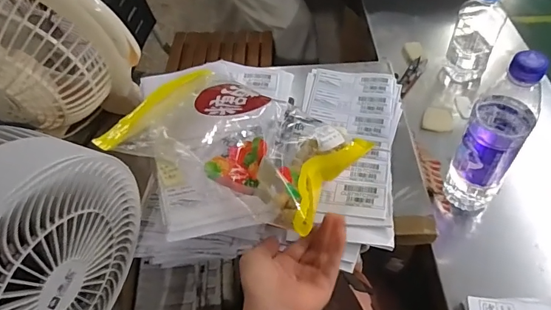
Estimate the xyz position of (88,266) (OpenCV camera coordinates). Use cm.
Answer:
(-17.1, 10.3, 39.4)

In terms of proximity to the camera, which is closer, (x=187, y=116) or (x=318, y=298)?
(x=318, y=298)

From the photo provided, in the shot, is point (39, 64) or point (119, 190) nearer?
point (119, 190)

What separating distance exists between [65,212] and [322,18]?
1.645m

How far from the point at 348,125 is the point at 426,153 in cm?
13.3

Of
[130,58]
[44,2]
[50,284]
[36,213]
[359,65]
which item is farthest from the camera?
[359,65]

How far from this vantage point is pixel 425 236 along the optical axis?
0.523 m

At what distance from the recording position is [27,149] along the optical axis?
0.348 metres

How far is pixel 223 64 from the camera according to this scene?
622 millimetres

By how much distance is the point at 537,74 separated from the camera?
1.314 ft

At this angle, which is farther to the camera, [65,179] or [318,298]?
[318,298]

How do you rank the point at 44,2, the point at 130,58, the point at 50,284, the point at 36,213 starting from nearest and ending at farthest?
the point at 36,213 < the point at 50,284 < the point at 44,2 < the point at 130,58

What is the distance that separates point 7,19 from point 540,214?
2.255ft

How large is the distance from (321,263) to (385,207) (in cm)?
12.2

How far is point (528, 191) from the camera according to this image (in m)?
0.583

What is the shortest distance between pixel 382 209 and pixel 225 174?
18.9 centimetres

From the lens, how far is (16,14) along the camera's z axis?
1.536ft

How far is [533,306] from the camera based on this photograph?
0.462 m

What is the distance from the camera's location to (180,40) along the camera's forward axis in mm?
1177

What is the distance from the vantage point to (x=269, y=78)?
629 mm

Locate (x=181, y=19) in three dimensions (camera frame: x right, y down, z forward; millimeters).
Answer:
(-500, -720, 2284)

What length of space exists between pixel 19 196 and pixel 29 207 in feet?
0.045

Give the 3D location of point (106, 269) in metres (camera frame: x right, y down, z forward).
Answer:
(-0.169, 0.114, 0.428)
